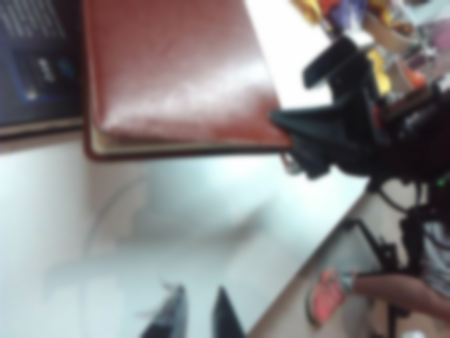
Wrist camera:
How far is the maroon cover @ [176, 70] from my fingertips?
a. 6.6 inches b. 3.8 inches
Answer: a
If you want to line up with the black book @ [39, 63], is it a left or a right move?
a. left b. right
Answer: a
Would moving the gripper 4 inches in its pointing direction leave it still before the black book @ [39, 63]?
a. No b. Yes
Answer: b
